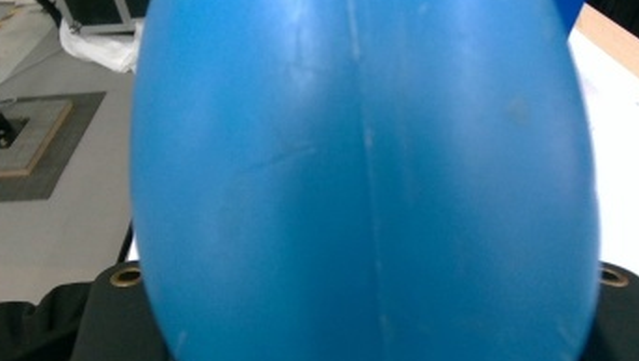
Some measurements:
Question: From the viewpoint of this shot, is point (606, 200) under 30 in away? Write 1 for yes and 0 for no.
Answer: 1

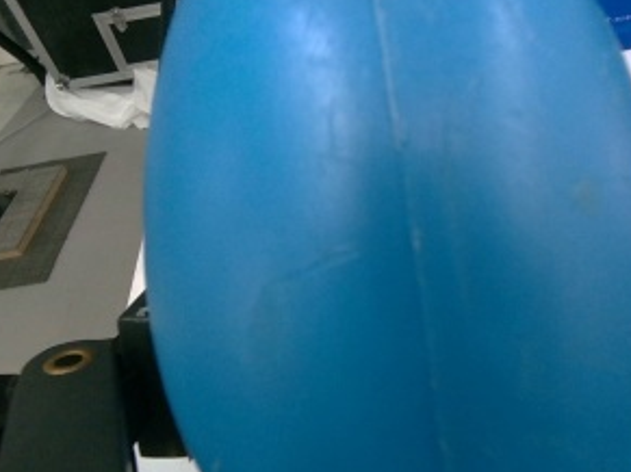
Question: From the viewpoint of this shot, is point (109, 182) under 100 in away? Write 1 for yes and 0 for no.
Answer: 1

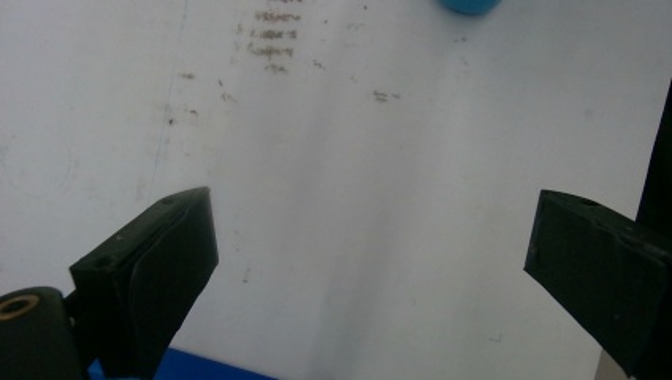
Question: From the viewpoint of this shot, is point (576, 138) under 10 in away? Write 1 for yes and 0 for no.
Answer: 1

